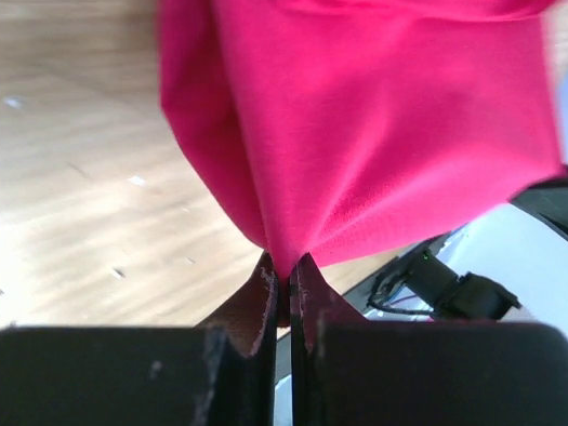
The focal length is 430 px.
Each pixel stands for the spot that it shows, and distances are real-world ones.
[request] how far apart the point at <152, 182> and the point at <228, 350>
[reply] ~0.163 meters.
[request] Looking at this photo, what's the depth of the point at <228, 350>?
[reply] ~0.039 meters.
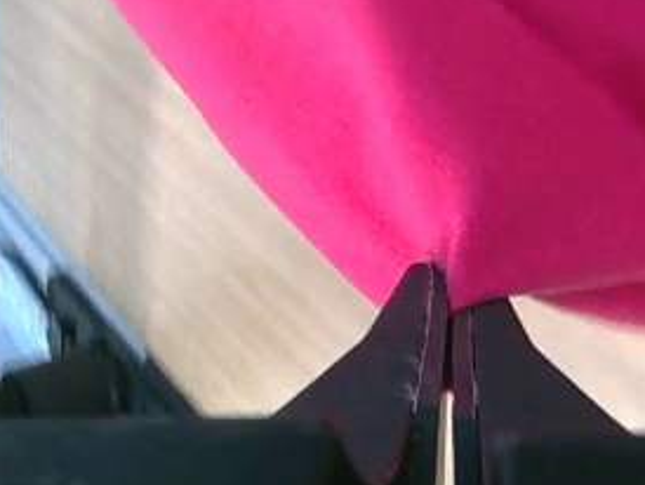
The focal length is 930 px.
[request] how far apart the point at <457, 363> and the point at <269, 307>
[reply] ~0.380 meters.
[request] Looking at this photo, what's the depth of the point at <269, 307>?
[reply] ~0.481 meters.
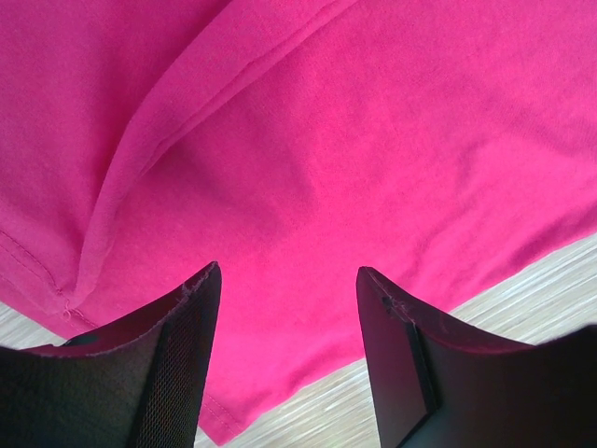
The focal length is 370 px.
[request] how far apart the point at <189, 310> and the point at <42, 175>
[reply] ~0.101 meters.
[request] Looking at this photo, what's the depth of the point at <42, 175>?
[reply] ~0.151 meters.
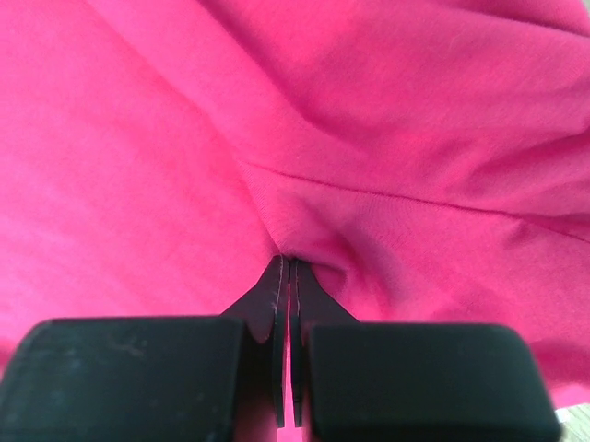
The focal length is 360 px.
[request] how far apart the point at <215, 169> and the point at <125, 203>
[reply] ~0.041 meters.
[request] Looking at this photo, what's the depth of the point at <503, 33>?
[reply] ~0.109 meters.
